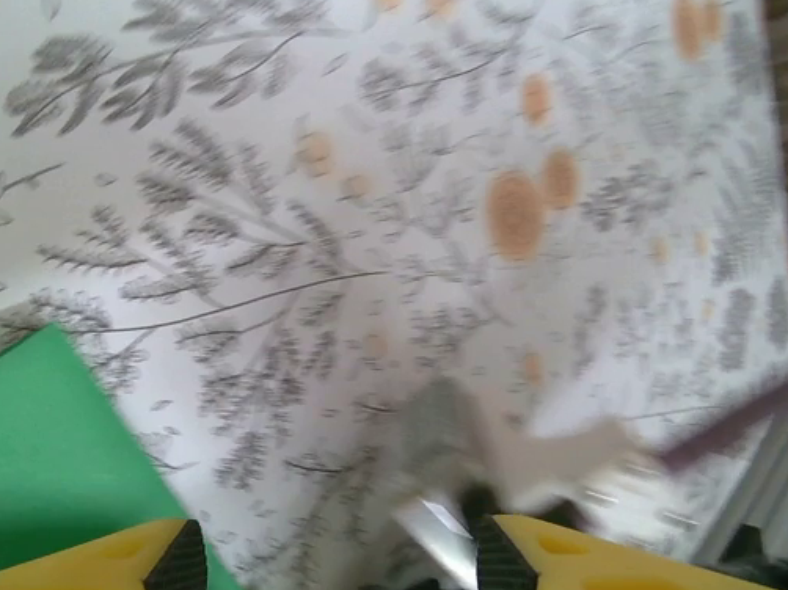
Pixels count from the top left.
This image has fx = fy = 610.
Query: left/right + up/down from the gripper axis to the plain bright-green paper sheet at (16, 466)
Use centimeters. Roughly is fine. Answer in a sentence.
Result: It's 8cm to the left and 2cm down in the gripper's frame.
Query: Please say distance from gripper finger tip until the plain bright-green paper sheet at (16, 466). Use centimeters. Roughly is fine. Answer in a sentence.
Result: I estimate 9cm.
